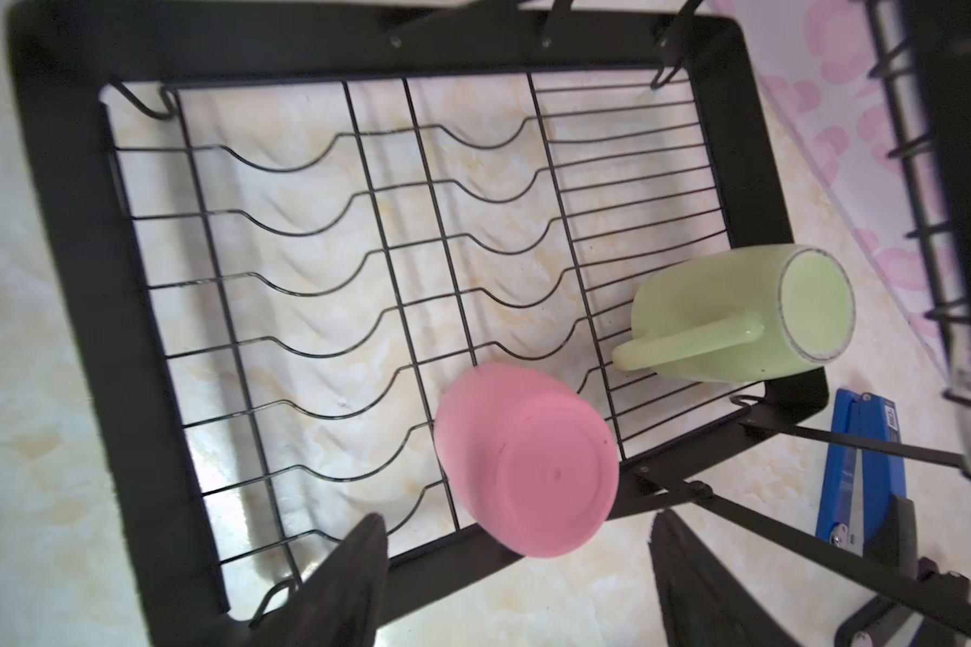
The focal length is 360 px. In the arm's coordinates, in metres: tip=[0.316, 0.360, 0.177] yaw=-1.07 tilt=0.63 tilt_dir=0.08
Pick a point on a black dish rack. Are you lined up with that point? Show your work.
Black dish rack: at (279, 46)
Spot straight below the gripper: (478, 481)
Gap right in the image ≈ -0.098 m
Gap up in the image ≈ 0.203 m
Image right, in the arm's axes = (cos(yaw), sin(yaw)) = (cos(-1.07), sin(-1.07)) = (0.480, -0.877)
Image up, in the arm's axes = (-sin(yaw), cos(yaw)) = (0.877, 0.480)
Move = gap right × image right + gap up × image up = -0.098 × (0.480, -0.877) + 0.203 × (0.877, 0.480) = (0.131, 0.183) m
New position = tip + move = (0.316, 0.360) + (0.131, 0.183) = (0.447, 0.543) m
Distance to move = √(0.131² + 0.183²) = 0.225 m
Lined up (within 0.02 m)? 0.225 ≥ 0.02, so no
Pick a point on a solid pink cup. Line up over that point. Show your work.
Solid pink cup: at (525, 442)
Spot straight below the gripper: (478, 481)
Gap right in the image ≈ 0.017 m
Gap up in the image ≈ 0.014 m
Image right, in the arm's axes = (cos(yaw), sin(yaw)) = (cos(-1.07), sin(-1.07)) = (0.480, -0.877)
Image up, in the arm's axes = (-sin(yaw), cos(yaw)) = (0.877, 0.480)
Move = gap right × image right + gap up × image up = 0.017 × (0.480, -0.877) + 0.014 × (0.877, 0.480) = (0.020, -0.008) m
New position = tip + move = (0.316, 0.360) + (0.020, -0.008) = (0.336, 0.352) m
Distance to move = √(0.020² + (-0.008)²) = 0.022 m
Already lined up (within 0.02 m)? 0.022 ≥ 0.02, so no
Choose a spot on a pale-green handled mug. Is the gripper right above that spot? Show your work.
Pale-green handled mug: at (745, 314)
Spot straight below the gripper: (478, 481)
Gap right in the image ≈ 0.141 m
Gap up in the image ≈ 0.066 m
Image right, in the arm's axes = (cos(yaw), sin(yaw)) = (cos(-1.07), sin(-1.07)) = (0.480, -0.877)
Image up, in the arm's axes = (-sin(yaw), cos(yaw)) = (0.877, 0.480)
Move = gap right × image right + gap up × image up = 0.141 × (0.480, -0.877) + 0.066 × (0.877, 0.480) = (0.126, -0.092) m
New position = tip + move = (0.316, 0.360) + (0.126, -0.092) = (0.442, 0.268) m
Distance to move = √(0.126² + (-0.092)²) = 0.156 m
Lined up (within 0.02 m)? 0.156 ≥ 0.02, so no
